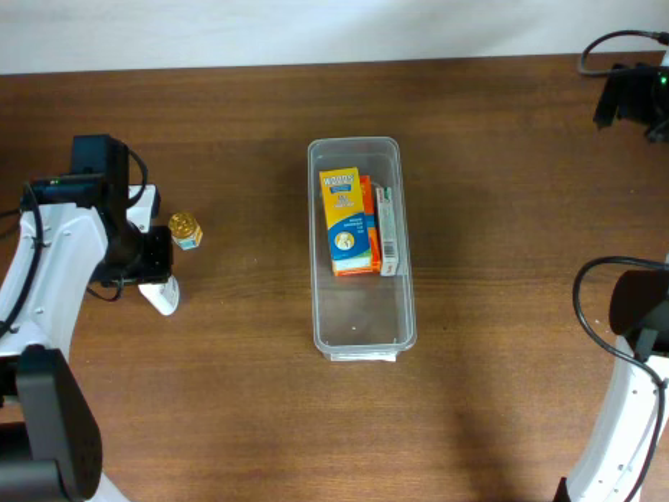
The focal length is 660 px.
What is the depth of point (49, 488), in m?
0.47
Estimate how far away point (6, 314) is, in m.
0.49
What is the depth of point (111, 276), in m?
0.78
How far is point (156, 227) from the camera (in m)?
0.80
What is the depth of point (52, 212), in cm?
58.8
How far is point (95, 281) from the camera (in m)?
0.78
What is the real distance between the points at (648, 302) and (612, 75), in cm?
30.2
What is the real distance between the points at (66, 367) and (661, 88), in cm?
62.5
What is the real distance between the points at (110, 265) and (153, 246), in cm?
6.6
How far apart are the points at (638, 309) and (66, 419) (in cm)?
47.9
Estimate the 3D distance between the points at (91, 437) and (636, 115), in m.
0.63
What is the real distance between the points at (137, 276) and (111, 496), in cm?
26.7
